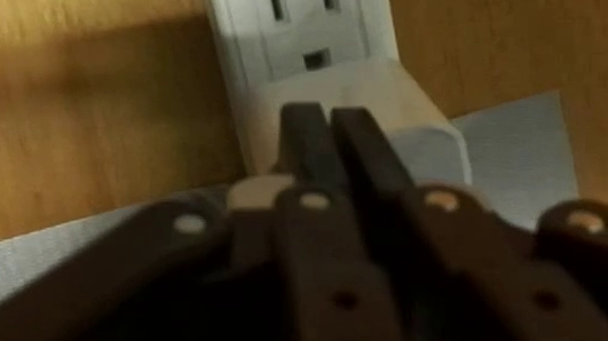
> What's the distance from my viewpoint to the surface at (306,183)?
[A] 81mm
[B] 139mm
[B]
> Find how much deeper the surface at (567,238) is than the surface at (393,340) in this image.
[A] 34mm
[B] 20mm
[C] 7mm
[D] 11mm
[A]
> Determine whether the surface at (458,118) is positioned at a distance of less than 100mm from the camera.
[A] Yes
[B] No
[B]
